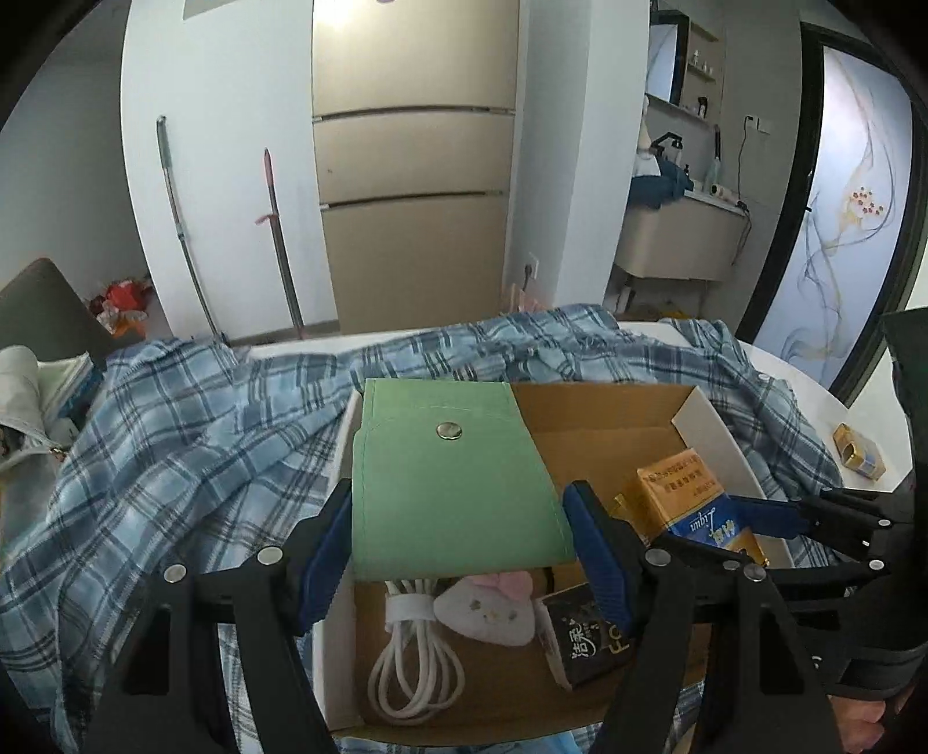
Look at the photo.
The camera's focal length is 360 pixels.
Width of the green pouch at pixel (471,503) greater than 3 centimetres? Yes or no?
Yes
Tell me: the blue plaid cloth at pixel (207,451) or the green pouch at pixel (471,503), which is nearer the camera?
green pouch
Distance, the blue plaid cloth at pixel (207,451) to the green pouch at pixel (471,503)? Measure in cm. Leave out the unit.
19.5
